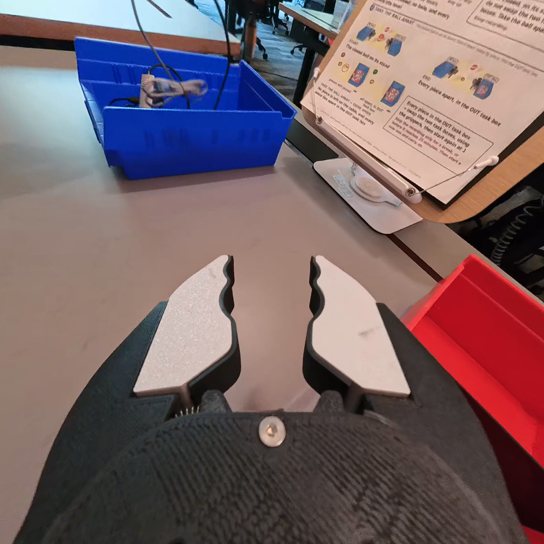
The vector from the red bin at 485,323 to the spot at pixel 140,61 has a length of 66cm.
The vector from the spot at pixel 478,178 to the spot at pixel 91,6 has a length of 98cm.
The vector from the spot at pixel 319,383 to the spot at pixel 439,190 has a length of 34cm.
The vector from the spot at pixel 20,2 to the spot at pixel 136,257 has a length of 73cm.
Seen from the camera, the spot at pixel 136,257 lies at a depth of 28cm.
